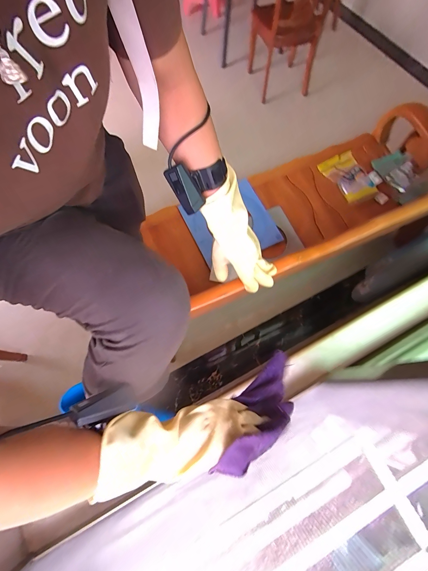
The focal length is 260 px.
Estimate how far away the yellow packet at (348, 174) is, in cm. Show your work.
Edge pixels: (332, 157), (362, 200)
True size ≈ 26.8 cm
Apparent size = √((362 − 332)² + (200 − 157)²) = 52 px
Distance from the camera = focal length × true size / apparent size = 260 × 26.8 / 52 = 134.0 cm
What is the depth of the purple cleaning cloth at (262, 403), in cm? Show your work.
Edge pixels: (280, 350), (239, 477)
True size ≈ 21.7 cm
Apparent size = √((280 − 239)² + (477 − 350)²) = 133 px
Distance from the camera = focal length × true size / apparent size = 260 × 21.7 / 133 = 42.4 cm
